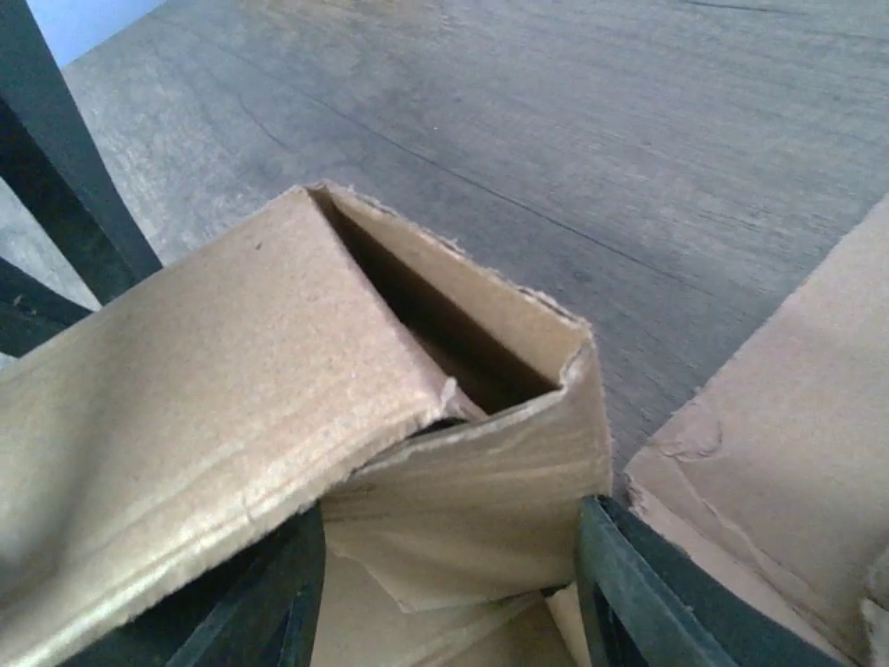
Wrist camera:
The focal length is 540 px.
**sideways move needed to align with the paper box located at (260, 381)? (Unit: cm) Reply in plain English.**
The arm's lateral step to align the jaws with the paper box located at (260, 381) is 2.3cm to the left.

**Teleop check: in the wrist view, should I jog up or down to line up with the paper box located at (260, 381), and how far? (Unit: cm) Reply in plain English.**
Looking through the wrist camera, the vertical separation between the gripper's forward line and the paper box located at (260, 381) is 3.9cm up.

